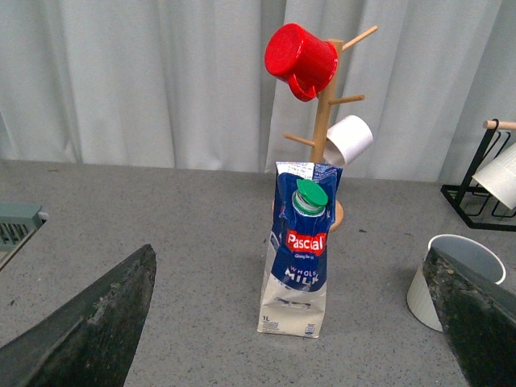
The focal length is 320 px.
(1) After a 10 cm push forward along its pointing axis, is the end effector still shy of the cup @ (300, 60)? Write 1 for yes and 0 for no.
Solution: 1
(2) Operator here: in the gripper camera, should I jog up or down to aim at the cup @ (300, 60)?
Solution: up
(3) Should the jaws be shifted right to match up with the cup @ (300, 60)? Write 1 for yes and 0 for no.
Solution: 1
